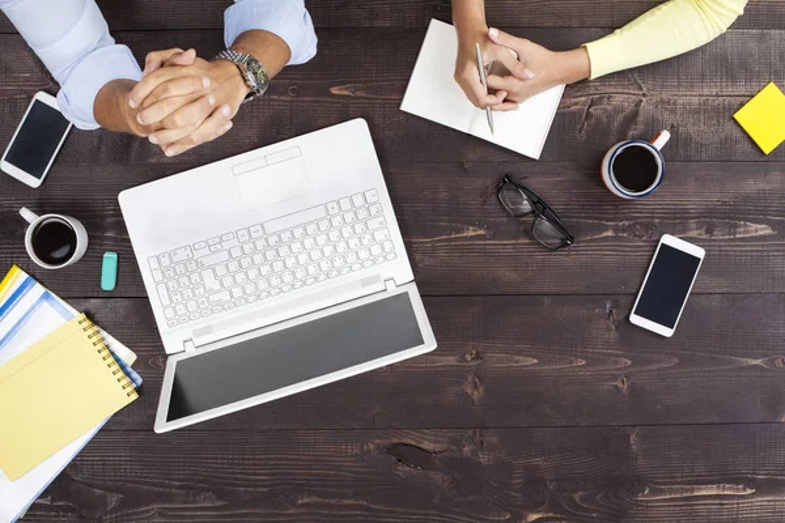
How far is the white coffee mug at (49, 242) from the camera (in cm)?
102.6
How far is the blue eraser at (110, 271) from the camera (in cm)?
105.4
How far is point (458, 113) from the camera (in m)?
1.039
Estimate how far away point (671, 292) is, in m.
1.062
